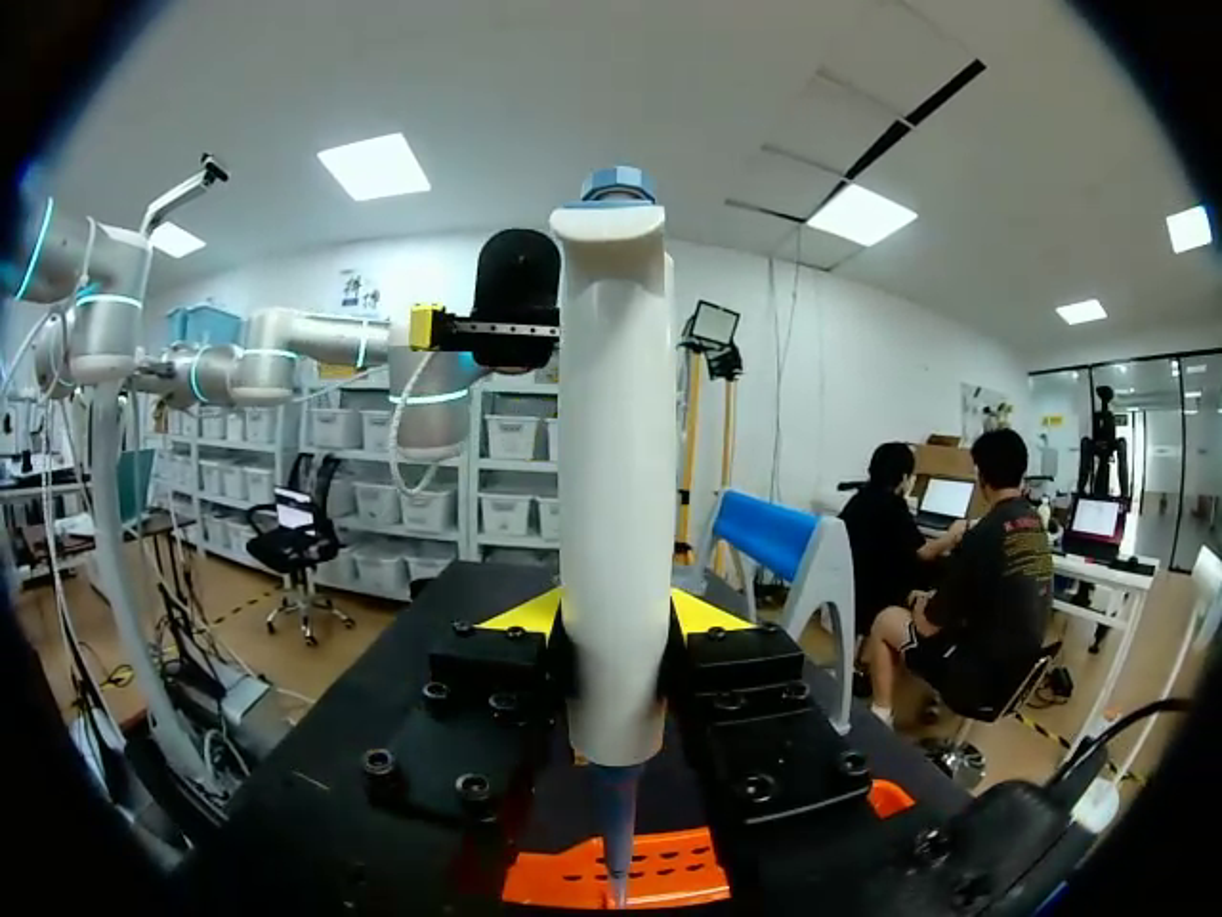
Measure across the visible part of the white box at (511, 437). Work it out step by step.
Physical size ≈ 26.2 cm
Edges: (488, 436), (536, 439)
Size in the image = √((536 - 488)² + (439 - 436)²) = 48 px
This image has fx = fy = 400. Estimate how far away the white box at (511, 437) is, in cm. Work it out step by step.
Distance = focal length · physical size / size in the image = 400 · 26.2 / 48 = 218.3 cm
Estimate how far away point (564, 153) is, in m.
1.78
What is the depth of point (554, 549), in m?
2.36
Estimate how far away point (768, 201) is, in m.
2.08
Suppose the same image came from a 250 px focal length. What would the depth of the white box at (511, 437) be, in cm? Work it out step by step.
Distance = focal length · physical size / size in the image = 250 · 26.2 / 48 = 136.5 cm
